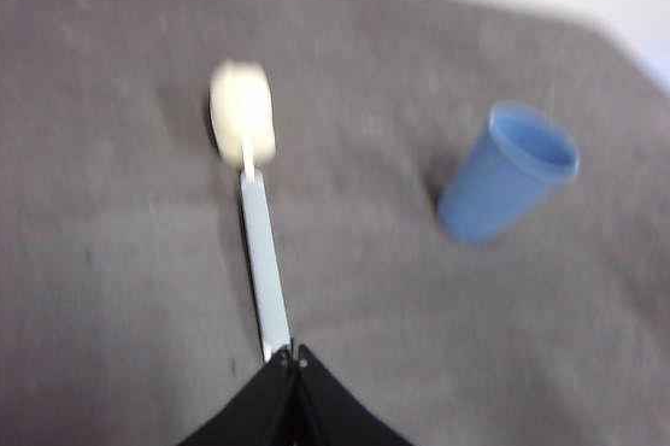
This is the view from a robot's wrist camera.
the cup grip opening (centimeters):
6.9
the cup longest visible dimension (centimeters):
12.2
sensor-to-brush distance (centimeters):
39.5
